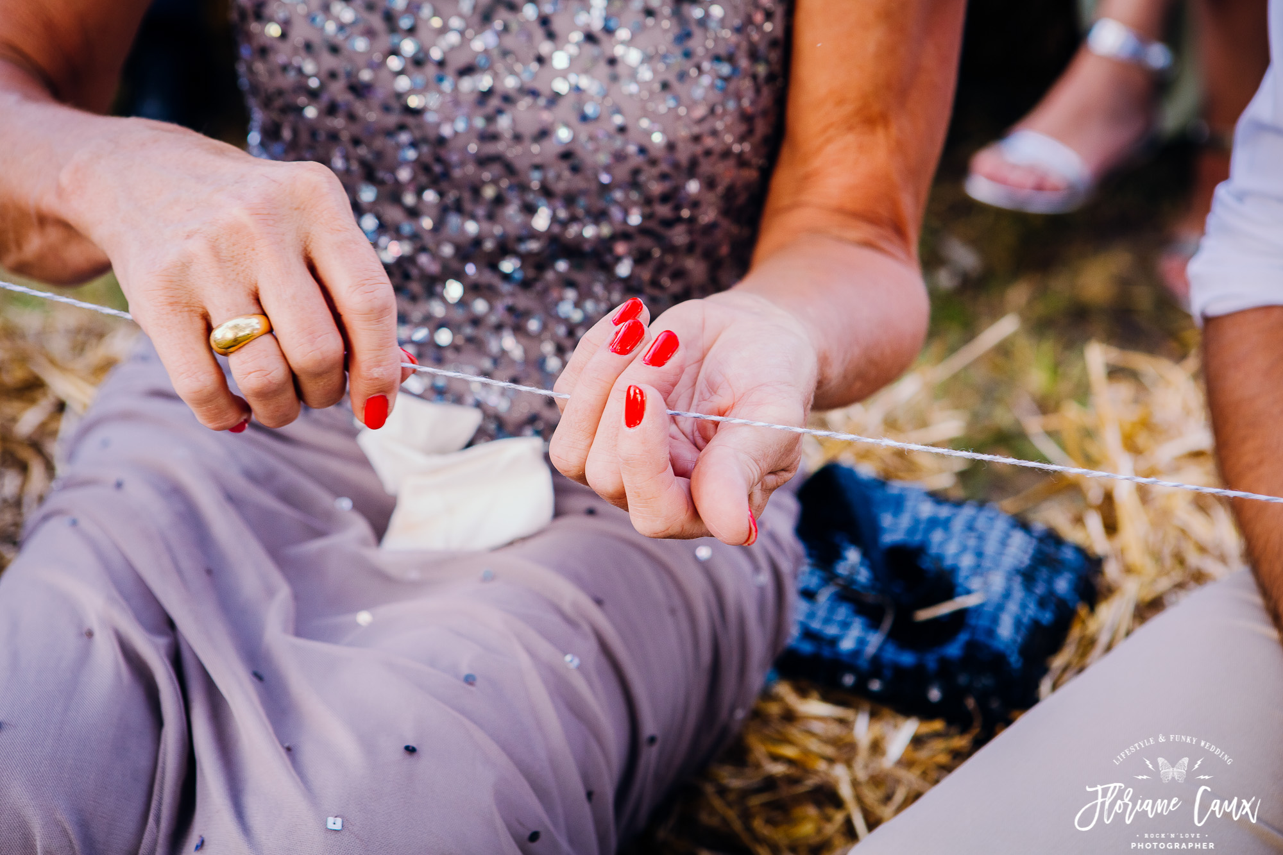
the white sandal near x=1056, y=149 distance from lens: 97.5 centimetres
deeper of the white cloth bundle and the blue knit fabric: The blue knit fabric
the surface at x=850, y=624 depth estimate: 63.1 centimetres
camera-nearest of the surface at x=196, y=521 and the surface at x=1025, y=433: The surface at x=196, y=521
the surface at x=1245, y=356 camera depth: 50.4 centimetres
